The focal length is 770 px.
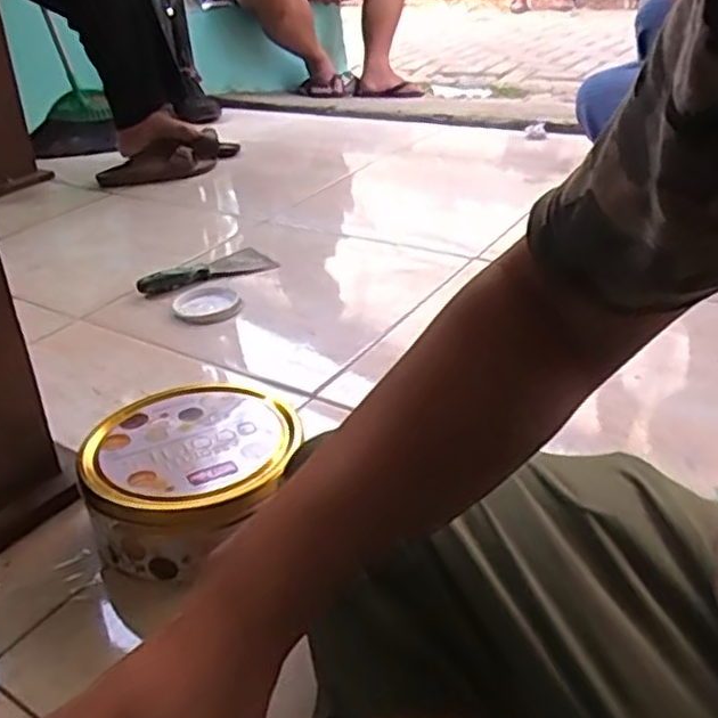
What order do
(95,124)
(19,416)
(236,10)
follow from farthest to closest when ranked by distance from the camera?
(236,10) > (95,124) > (19,416)

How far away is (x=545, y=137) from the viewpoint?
162.7cm

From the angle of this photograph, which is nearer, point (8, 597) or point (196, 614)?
point (196, 614)

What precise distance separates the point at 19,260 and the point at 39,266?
0.168 feet

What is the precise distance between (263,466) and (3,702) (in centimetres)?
23.8

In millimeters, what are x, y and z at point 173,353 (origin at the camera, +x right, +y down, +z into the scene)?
(-228, -8, 933)

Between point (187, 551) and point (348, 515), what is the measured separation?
0.311m

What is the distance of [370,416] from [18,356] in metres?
0.441

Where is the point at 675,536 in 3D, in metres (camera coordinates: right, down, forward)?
(0.164, 0.091, 0.421)

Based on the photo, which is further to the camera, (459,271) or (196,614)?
(459,271)

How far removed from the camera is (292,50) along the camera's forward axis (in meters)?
2.693

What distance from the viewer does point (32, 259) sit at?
47.76 inches

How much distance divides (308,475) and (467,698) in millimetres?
164

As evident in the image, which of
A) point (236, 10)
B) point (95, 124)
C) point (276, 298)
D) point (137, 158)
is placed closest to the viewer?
point (276, 298)

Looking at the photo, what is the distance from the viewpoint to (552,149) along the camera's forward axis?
1.596 meters

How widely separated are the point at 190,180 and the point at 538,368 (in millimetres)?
1325

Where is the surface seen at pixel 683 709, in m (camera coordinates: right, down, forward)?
(0.134, 0.144, 0.342)

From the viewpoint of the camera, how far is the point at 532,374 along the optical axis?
0.344 m

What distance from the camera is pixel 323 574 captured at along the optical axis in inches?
12.20

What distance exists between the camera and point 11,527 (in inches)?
26.05

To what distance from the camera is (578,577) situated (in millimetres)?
400

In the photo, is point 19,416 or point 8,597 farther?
point 19,416

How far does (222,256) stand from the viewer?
3.798 ft
